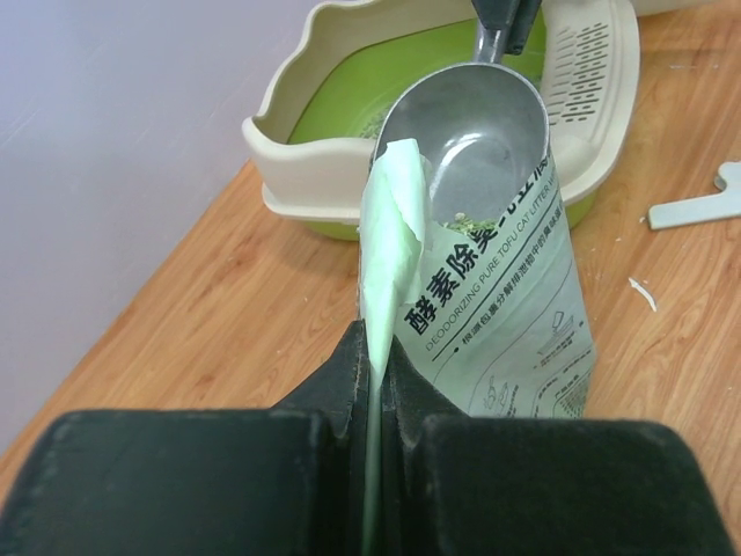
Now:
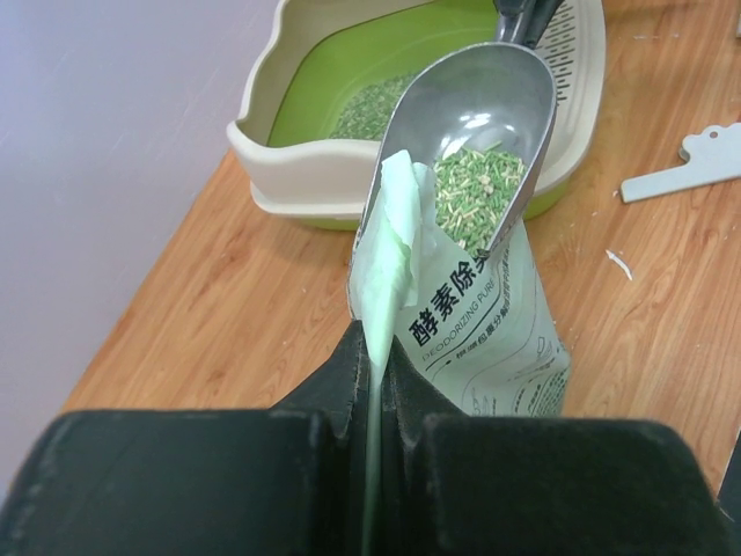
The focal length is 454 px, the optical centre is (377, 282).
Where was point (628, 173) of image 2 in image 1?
[657, 199]
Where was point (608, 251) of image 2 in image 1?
[631, 280]
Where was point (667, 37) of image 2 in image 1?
[705, 68]
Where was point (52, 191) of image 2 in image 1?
[68, 178]
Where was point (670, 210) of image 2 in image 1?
[702, 240]
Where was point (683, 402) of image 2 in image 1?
[710, 451]
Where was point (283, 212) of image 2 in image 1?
[291, 214]
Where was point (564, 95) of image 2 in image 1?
[592, 109]
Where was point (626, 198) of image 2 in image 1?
[654, 225]
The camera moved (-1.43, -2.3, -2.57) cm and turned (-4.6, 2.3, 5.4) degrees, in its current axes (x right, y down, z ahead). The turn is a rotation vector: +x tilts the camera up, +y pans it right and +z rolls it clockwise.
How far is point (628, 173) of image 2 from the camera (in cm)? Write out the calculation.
Same point in image 1: (657, 199)
Lens distortion: small
Without the rotation = (657, 199) rotated by (4.6, -2.3, -5.4) degrees = (627, 138)
Disparity in y = 138 - 173 = -35 px
Pixels from centre = 138 - 282 = -144 px
Depth = (focal length * move down - pixels from centre * move ahead) / disparity = (454 * (-2.3) - (-144) * (-2.57)) / (-35) = (-1044.2 - 370.08) / (-35) = -1414.28 / (-35) = 40.4 cm
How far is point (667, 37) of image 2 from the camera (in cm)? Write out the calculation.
Same point in image 1: (705, 68)
Lens distortion: small
Without the rotation = (705, 68) rotated by (4.6, -2.3, -5.4) degrees = (668, -2)
Disparity in y = -2 - 37 = -39 px
Pixels from centre = -2 - 282 = -284 px
Depth = (focal length * move down - pixels from centre * move ahead) / disparity = (454 * (-2.3) - (-284) * (-2.57)) / (-39) = (-1044.2 - 729.88) / (-39) = -1774.08 / (-39) = 45.5 cm
